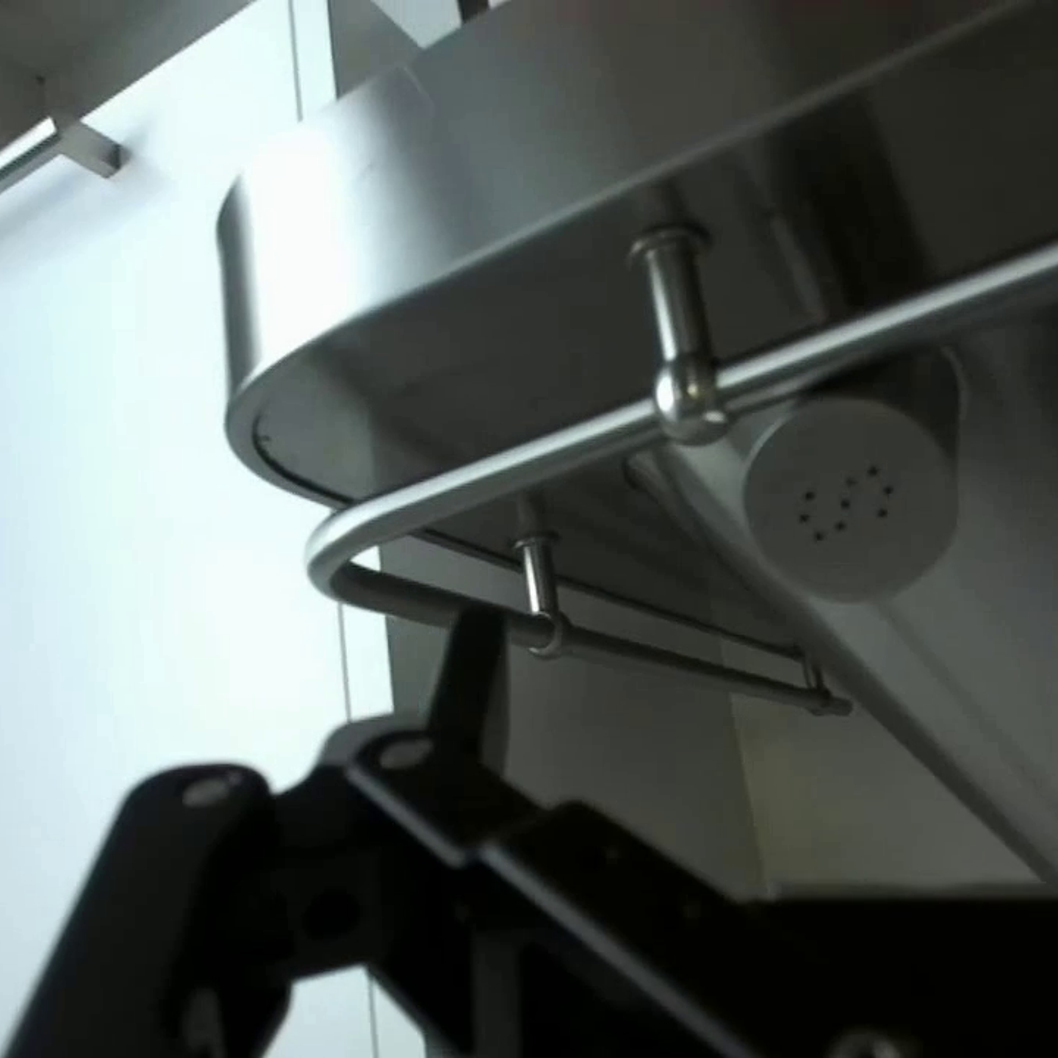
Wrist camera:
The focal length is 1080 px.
For a person standing where the camera is and facing the same way, which hand, right or left, is nearer to the salt shaker?
[a] right [b] left
Answer: [a]
To protect a centred gripper from the salt shaker, on which side should a bumper pad go, right or left?
[a] left [b] right
Answer: [b]
